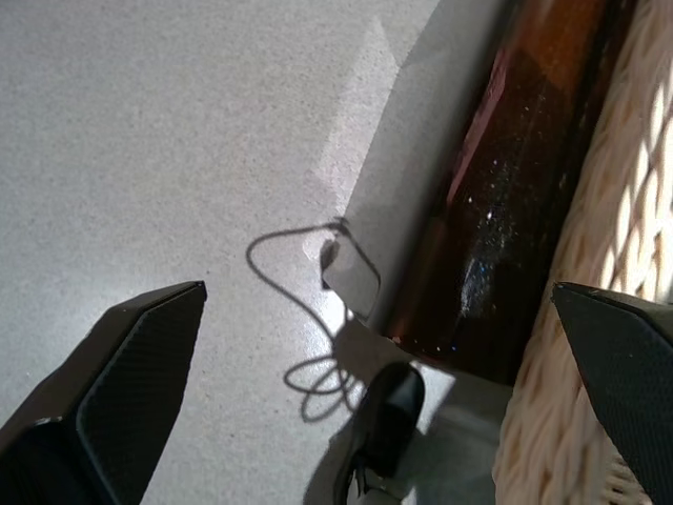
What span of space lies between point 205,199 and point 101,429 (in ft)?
1.402

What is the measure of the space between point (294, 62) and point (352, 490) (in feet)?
1.566

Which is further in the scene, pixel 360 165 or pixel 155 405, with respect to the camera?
pixel 360 165

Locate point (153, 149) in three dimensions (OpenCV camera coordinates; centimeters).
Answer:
(-20.9, -12.4, 47.7)

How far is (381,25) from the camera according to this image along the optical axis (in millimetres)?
454

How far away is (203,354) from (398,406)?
0.748 feet

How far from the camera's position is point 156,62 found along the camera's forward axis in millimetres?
480

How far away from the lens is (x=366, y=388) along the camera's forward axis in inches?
17.90

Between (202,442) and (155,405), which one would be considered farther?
(202,442)

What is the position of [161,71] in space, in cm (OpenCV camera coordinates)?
(-20.1, -21.7, 47.9)

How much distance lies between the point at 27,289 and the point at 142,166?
0.204 m

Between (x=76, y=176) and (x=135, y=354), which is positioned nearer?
(x=135, y=354)

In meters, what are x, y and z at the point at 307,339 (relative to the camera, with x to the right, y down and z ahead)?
(-0.029, 0.093, 0.464)

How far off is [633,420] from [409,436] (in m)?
0.409

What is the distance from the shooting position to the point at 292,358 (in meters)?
0.468

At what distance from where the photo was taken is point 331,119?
45.6 cm

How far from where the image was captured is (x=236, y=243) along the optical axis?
464 mm

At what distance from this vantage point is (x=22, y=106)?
0.497 m

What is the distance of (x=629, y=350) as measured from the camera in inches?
2.97

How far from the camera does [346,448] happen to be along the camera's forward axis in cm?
45.7

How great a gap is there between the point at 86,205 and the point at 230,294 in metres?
0.204
